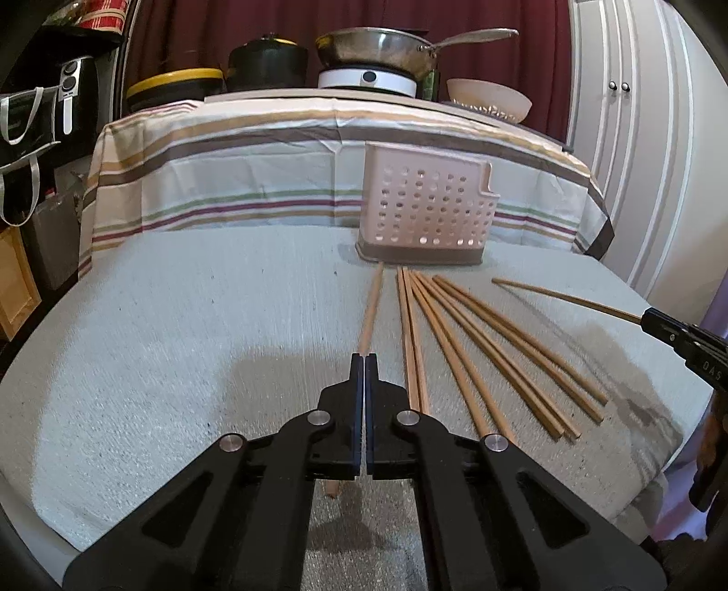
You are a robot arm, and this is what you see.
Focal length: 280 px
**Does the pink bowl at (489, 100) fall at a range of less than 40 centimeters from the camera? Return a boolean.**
False

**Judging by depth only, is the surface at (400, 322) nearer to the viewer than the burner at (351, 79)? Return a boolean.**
True

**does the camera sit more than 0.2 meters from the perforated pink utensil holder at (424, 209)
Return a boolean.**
True

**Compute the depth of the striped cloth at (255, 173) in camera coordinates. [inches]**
Roughly 18.5 inches.

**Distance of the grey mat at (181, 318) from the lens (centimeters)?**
Roughly 22.4 centimeters.

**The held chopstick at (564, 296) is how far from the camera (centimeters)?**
Roughly 32.4 centimeters.

